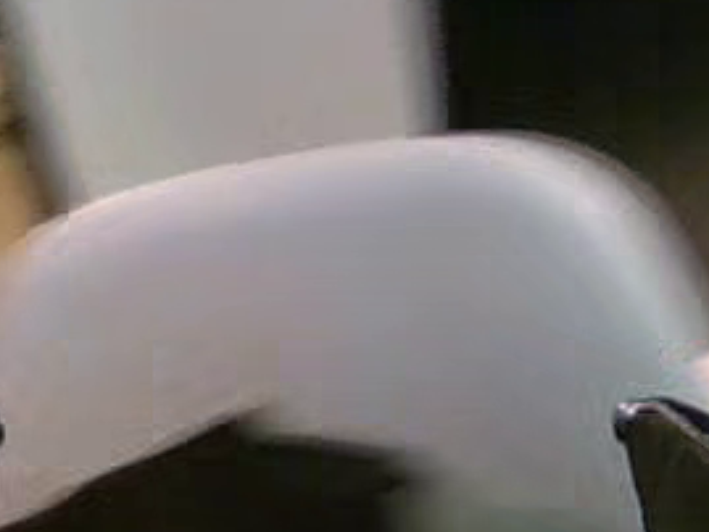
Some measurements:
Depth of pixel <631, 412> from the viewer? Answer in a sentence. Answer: The depth of pixel <631, 412> is 0.117 m.
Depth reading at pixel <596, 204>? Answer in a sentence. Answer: Judging by eye, pixel <596, 204> is 0.376 m from the camera.
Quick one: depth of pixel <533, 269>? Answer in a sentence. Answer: The camera depth at pixel <533, 269> is 0.372 m.
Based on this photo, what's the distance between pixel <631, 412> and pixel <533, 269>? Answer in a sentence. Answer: Going straight from pixel <631, 412> to pixel <533, 269> covers 0.257 m.
